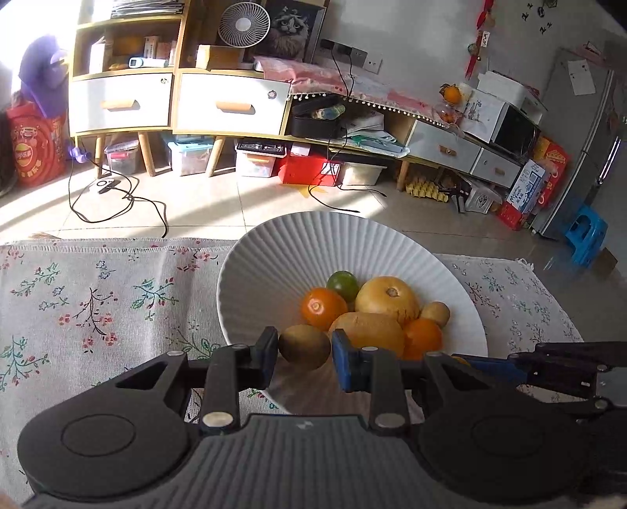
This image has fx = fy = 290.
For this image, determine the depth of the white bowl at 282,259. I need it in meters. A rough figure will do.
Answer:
Close to 0.23 meters.
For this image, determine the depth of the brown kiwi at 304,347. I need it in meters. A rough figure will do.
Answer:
Close to 0.14 meters.
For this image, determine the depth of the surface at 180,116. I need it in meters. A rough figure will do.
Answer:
Close to 0.79 meters.
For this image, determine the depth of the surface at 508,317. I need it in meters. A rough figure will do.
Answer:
Close to 0.29 meters.
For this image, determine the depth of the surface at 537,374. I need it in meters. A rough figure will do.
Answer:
Close to 0.12 meters.
